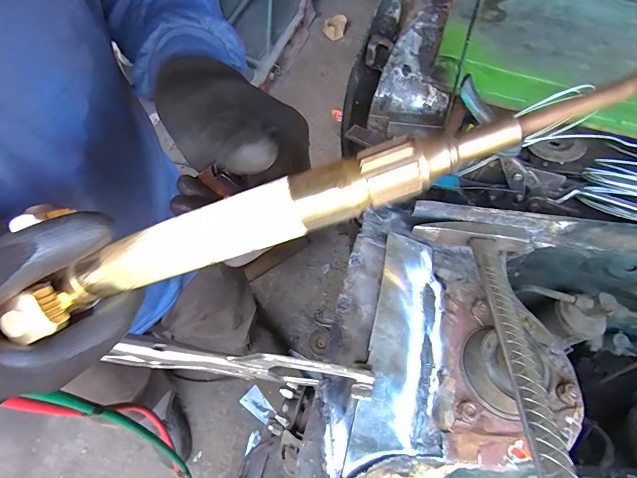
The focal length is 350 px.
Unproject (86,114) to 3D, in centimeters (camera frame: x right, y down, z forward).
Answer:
(-16.4, -8.8, 24.9)

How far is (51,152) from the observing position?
23.0 centimetres

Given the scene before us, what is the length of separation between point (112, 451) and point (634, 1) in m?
1.662

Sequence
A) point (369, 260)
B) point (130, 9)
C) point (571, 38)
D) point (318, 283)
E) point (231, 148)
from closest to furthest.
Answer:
1. point (231, 148)
2. point (130, 9)
3. point (369, 260)
4. point (571, 38)
5. point (318, 283)

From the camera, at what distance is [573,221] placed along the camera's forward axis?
1.212ft

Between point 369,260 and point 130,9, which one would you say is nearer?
point 130,9

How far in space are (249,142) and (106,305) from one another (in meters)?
0.116

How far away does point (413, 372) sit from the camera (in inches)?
12.07

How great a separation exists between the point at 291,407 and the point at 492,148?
0.796 meters

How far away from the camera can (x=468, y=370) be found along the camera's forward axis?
1.007ft

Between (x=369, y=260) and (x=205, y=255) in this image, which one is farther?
(x=369, y=260)

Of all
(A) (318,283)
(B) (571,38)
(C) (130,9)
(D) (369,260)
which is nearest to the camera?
(C) (130,9)

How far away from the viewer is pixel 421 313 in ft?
1.120

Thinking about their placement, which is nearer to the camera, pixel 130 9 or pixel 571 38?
pixel 130 9

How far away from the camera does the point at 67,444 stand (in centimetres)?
119.6

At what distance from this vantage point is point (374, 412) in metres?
0.291

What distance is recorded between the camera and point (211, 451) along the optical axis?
1160 millimetres

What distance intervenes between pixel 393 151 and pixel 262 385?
1.220m

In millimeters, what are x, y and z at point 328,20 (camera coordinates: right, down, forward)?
(55, -1224, 1986)

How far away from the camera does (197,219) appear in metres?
0.171

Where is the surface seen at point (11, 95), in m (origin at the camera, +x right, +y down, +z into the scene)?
(-0.171, -0.080, 0.196)

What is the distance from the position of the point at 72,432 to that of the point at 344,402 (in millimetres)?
1388

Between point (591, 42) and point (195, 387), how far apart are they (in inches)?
53.05
